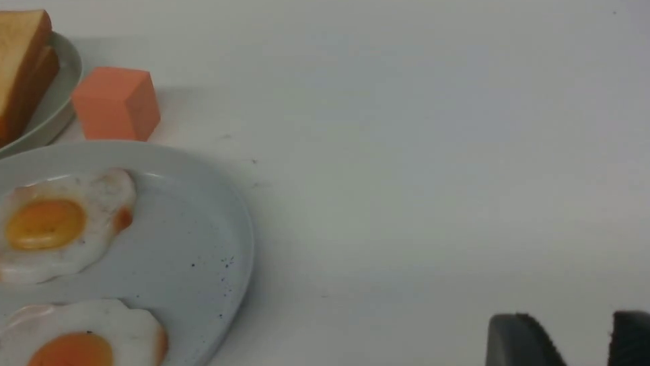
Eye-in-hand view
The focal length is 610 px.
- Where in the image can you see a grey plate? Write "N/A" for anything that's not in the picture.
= <202, 227>
